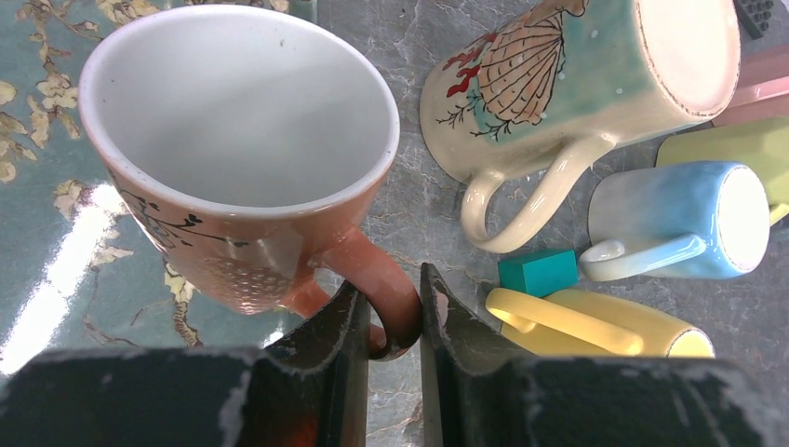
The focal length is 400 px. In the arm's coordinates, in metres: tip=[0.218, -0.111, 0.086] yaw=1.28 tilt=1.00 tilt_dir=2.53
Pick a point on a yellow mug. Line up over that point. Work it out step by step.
Yellow mug: pixel (576, 321)
Going straight down, the gripper lands at: (329, 264)
Offset right in the picture ≈ 0.119 m
Offset up in the picture ≈ -0.031 m
Picture right, in the arm's axes = (cos(yaw), sin(yaw)) = (cos(1.28), sin(1.28)) = (0.287, 0.958)
Picture up, in the arm's axes = (-sin(yaw), cos(yaw)) = (-0.958, 0.287)
Move = offset right × picture right + offset up × picture up = 0.119 × (0.287, 0.958) + (-0.031) × (-0.958, 0.287) = (0.064, 0.105) m
Goal = tip + move = (0.218, -0.111) + (0.064, 0.105) = (0.282, -0.006) m
Length of the move = √(0.064² + 0.105²) = 0.123 m
Lined up already (within 0.02 m)? 0.123 ≥ 0.02, so no
